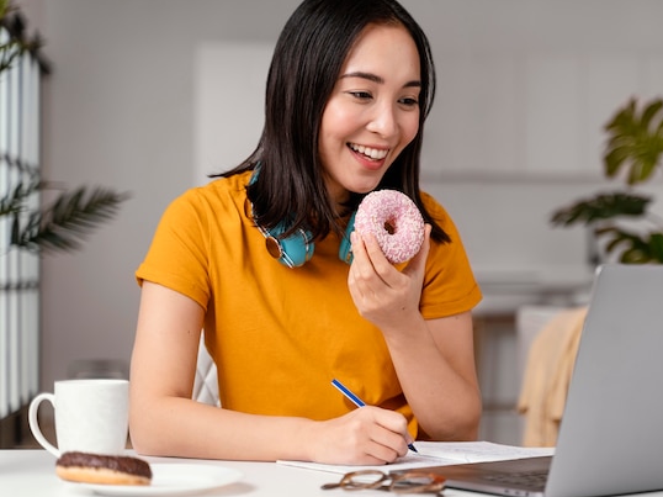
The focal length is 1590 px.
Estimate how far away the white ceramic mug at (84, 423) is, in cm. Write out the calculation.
Edges: (28, 418), (128, 418)
True size ≈ 11.8 cm
Size in the image = 128 − 28 = 100 px
Distance = focal length × true size ÷ size in the image = 1590 × 11.8 ÷ 100 = 187.6 cm
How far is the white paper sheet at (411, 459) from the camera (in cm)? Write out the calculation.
Edges: (304, 468), (542, 447)
True size ≈ 31.5 cm
Size in the image = √((542 − 304)² + (468 − 447)²) = 239 px
Distance = focal length × true size ÷ size in the image = 1590 × 31.5 ÷ 239 = 209.6 cm
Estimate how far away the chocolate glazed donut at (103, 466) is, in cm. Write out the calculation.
Edges: (55, 465), (152, 473)
True size ≈ 10.5 cm
Size in the image = √((152 − 55)² + (473 − 465)²) = 97 px
Distance = focal length × true size ÷ size in the image = 1590 × 10.5 ÷ 97 = 172.1 cm
